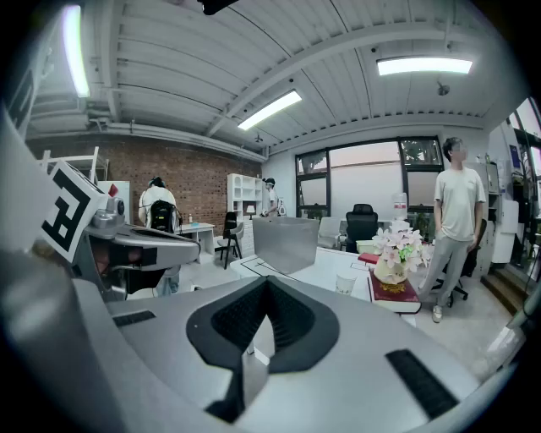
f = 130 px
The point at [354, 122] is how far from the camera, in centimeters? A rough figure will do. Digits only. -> 205
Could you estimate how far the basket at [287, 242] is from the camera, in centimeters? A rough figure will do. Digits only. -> 52
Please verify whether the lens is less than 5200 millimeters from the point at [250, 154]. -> yes
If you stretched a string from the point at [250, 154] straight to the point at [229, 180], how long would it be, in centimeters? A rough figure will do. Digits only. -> 91
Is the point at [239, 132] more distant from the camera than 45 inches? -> yes
